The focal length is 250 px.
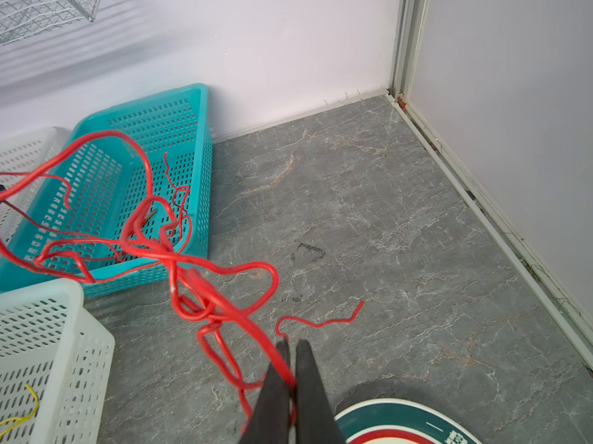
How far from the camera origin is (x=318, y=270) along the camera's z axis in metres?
0.343

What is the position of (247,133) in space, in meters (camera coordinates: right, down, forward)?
(-0.106, -0.180, 0.530)

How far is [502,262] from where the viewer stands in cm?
31.2

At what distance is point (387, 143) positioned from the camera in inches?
17.53

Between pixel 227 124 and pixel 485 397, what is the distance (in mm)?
576

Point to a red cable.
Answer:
[177, 261]

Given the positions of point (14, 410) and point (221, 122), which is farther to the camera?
point (221, 122)

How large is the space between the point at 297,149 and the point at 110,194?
1.213 ft

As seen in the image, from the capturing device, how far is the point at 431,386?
0.261 meters

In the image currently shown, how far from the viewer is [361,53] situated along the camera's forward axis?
0.495 meters

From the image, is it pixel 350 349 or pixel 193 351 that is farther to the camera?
pixel 193 351

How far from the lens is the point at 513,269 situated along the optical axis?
12.04 inches

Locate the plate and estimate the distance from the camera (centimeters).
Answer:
[392, 413], 23.9 centimeters

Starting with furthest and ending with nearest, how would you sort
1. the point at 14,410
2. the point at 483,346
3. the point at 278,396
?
the point at 14,410 > the point at 483,346 > the point at 278,396

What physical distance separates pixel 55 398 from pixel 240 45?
50.6 centimetres

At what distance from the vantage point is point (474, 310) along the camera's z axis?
29.0 centimetres

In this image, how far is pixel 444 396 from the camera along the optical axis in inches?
10.05

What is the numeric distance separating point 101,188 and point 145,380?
0.337m

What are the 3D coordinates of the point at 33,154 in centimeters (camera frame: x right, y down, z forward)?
(-53.7, -13.0, 49.1)
